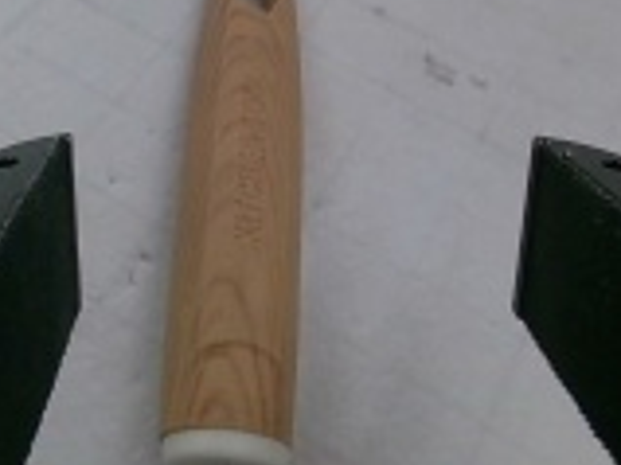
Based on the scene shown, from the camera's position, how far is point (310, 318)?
15.9 cm

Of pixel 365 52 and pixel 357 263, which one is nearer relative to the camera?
pixel 357 263

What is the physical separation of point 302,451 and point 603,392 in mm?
66

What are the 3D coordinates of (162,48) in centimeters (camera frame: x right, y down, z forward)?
(-3.3, -4.1, 18.3)

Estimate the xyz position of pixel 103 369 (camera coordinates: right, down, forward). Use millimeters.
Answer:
(-36, 23, 145)

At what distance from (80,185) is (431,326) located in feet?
0.237

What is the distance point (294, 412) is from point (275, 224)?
31mm

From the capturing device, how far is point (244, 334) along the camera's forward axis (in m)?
0.134

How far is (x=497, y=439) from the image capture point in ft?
0.509

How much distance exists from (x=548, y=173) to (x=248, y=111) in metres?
0.072

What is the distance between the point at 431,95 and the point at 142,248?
7.6 centimetres

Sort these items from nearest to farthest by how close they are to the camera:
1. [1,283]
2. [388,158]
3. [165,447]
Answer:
[1,283] < [165,447] < [388,158]

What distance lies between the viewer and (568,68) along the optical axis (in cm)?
20.5

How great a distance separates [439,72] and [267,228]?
0.072 m

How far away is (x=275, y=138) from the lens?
0.157 metres

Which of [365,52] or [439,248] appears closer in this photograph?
[439,248]

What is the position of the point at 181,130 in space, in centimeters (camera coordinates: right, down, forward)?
(-2.7, -2.1, 17.3)

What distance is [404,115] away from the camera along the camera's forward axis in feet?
0.616

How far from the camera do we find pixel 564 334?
0.322 ft

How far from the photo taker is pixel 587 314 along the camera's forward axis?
0.093 metres

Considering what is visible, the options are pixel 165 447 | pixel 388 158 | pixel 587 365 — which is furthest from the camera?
pixel 388 158

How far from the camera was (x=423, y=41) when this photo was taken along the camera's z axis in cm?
20.0
